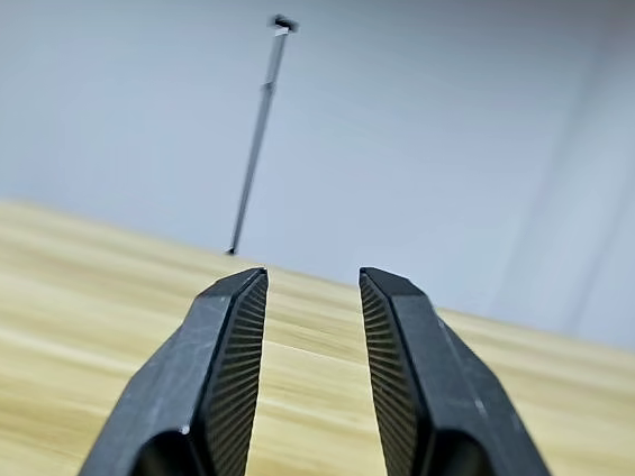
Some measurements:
Tell me how far it is between the point at <423, 329> and the point at <202, 301>. In centimetres, please. Roughly is fine.
about 4 cm

The point at <202, 301> is how far from the camera (centimetres)? Roughly is fine.
about 7 cm

From this vantage point, how far off is the point at <402, 340> (centimetres)? Roughly is fine.
about 6 cm

Camera-to-point at <219, 349> range (centimetres)? Roughly is fine.
about 6 cm

Say the depth of the point at <206, 295>. In centimetres, please. Roughly is fine.
about 7 cm

Find the real distance, not the image one, between the point at <402, 340> and the point at <206, 295>. In centimetres, please. Roughly is fine.
about 4 cm

